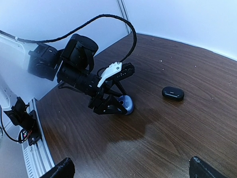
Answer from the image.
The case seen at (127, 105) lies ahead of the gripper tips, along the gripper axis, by 0.279 metres.
